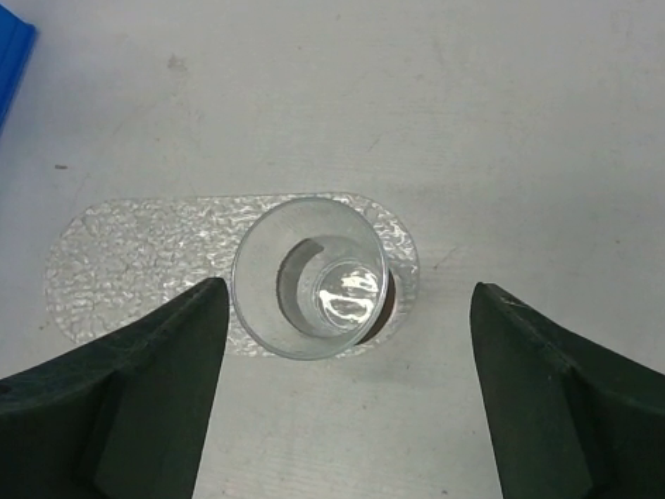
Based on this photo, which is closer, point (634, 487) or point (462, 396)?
point (634, 487)

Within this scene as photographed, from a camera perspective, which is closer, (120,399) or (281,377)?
(120,399)

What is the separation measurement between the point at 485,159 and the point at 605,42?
11.9 centimetres

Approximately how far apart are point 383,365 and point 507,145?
17.3 centimetres

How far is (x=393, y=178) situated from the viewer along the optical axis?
394 mm

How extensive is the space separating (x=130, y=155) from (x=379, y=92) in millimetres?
208

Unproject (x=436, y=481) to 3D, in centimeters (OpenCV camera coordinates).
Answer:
(6.5, 14.6, 35.3)

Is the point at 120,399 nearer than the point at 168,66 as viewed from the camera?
Yes

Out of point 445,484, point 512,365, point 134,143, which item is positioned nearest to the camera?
point 512,365

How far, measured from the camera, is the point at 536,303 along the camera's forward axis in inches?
14.02

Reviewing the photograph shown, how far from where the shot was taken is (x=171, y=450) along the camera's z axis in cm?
10.9

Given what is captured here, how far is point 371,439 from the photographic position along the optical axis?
1.206ft

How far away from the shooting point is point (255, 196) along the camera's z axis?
418mm

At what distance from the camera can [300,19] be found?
43.6cm

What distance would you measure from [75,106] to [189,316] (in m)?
0.425

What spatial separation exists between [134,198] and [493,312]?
1.237 feet

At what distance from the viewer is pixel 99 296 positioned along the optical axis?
0.436m

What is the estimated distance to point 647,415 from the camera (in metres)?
0.061

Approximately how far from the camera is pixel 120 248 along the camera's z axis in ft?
1.438

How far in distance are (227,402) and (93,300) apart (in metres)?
0.136

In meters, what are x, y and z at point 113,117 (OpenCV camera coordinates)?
(-0.182, -0.110, 0.463)

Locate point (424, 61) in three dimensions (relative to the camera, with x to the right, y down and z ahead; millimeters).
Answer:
(69, -140, 404)

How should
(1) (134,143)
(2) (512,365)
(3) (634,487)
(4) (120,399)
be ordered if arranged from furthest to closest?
(1) (134,143), (2) (512,365), (4) (120,399), (3) (634,487)
